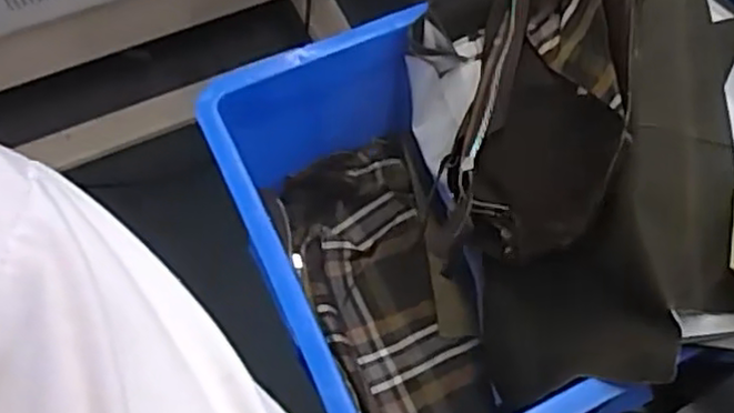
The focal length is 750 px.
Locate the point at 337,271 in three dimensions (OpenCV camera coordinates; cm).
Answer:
(-2.7, 5.9, 68.3)

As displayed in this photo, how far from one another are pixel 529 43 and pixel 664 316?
25.8 cm

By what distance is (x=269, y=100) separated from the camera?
64.0cm

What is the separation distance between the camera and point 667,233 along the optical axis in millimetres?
518

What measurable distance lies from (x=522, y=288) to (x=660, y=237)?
0.12 m

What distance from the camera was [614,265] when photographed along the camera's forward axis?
52.4cm

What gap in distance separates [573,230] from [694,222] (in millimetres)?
85

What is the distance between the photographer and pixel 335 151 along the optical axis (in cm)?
73.9

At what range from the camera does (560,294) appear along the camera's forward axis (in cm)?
55.6

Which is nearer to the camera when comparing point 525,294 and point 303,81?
point 525,294

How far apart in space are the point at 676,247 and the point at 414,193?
10.22 inches

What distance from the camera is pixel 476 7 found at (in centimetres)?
66.5

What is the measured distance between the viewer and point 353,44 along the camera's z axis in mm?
646

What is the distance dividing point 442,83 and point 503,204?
0.13m

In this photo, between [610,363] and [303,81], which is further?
[303,81]

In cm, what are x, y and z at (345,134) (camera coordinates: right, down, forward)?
(-2.0, -6.9, 72.5)

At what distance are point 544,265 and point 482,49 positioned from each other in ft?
0.70

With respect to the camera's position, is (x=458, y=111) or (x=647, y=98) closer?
(x=647, y=98)

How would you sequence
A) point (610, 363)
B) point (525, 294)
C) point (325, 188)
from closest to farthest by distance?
point (610, 363) → point (525, 294) → point (325, 188)

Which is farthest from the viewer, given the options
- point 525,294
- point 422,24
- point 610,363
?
point 422,24

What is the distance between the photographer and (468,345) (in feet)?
2.15

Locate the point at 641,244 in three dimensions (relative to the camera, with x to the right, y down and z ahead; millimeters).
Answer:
(189, 26, 511)

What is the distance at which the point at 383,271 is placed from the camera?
0.70 metres
